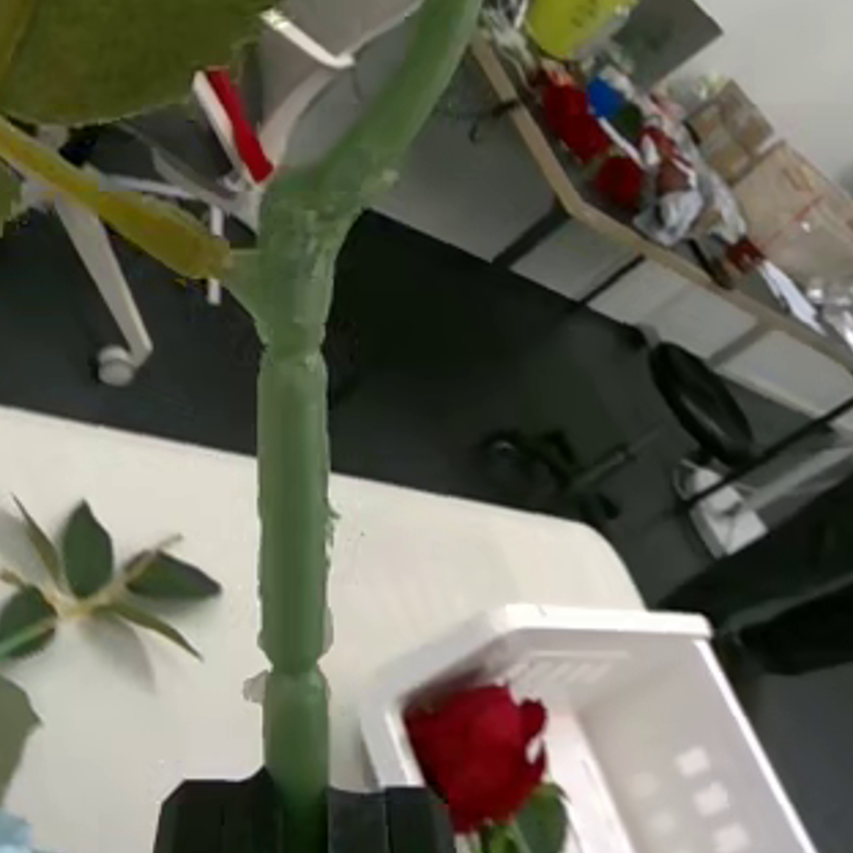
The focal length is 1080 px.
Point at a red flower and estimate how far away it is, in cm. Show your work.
Position in the image: (479, 750)
Edge pixels: (428, 777), (542, 732)
Size in the image = sqrt((542 - 428)^2 + (777 - 732)^2) = 123 px
Physical size: about 6.7 cm
Distance from the camera = focal length * physical size / size in the image = 1080 * 6.7 / 123 = 58.8 cm
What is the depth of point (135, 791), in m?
0.498
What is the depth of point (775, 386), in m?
4.204
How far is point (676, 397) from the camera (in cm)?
236.6
